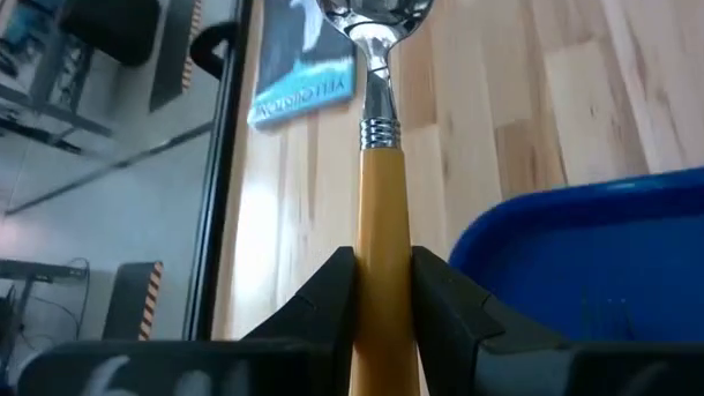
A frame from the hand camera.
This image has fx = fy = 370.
Looking through the camera, the spoon at (382, 163) is about 0.101 m away.
In this image, the depth of the spot at pixel (185, 114) is roughly 2.533 m.
In the depth comparison of the spot at pixel (216, 31) and the spot at pixel (233, 216), the closer one is the spot at pixel (233, 216).
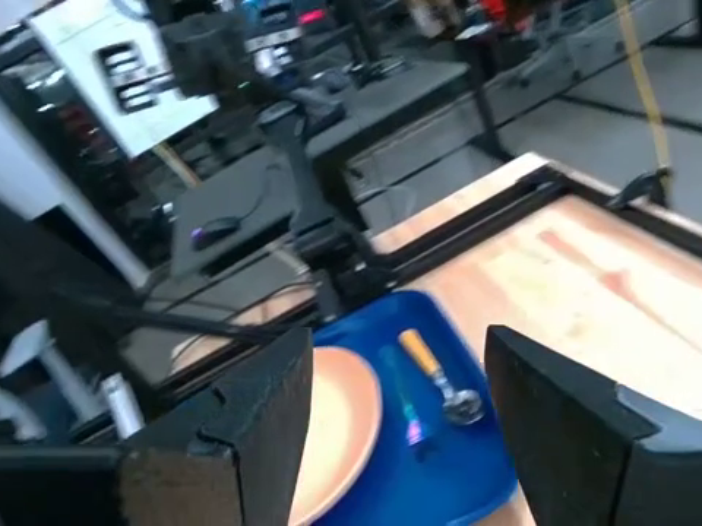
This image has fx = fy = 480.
Looking through the camera, the tray at (468, 460) is about 0.461 m away.
In this image, the depth of the spot at pixel (536, 332) is roughly 0.551 m.
In the depth comparison of the spot at pixel (685, 31) and the spot at pixel (394, 124), the closer one is the spot at pixel (394, 124).
